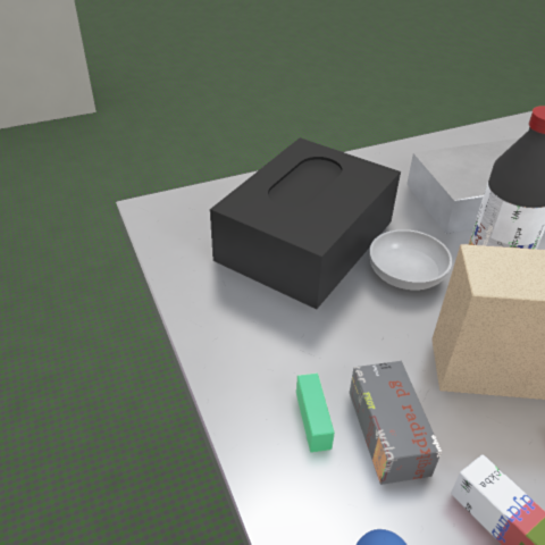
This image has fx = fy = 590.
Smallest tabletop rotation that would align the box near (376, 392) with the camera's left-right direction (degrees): 79 deg
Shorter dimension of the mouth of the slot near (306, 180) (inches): 2.1 inches
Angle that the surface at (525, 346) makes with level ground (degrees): 90 deg
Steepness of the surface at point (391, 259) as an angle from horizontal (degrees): 0 deg
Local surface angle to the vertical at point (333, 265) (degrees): 0 deg
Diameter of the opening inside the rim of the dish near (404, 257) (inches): 3.4 inches
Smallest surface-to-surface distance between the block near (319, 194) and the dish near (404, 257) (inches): 0.3 inches
